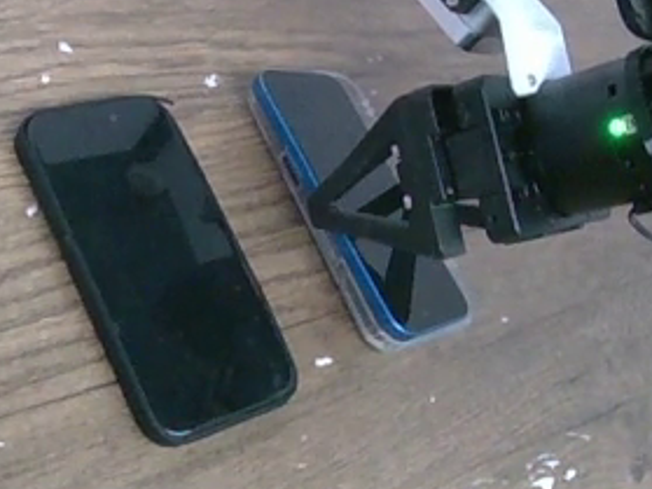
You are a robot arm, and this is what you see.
- Not the pixel distance, the real one: how far is the phone at pixel 307,111 from the spot at pixel 185,69? (Unit: centimetres) Round it. Leave out the unit.
= 6
- Depth of the spot at pixel 286,202 from the viewer? (Unit: centimetres) Round it. Leave out the unit.
= 45
- Need the farther of the phone at pixel 307,111 and the spot at pixel 31,211 from the camera.
= phone at pixel 307,111
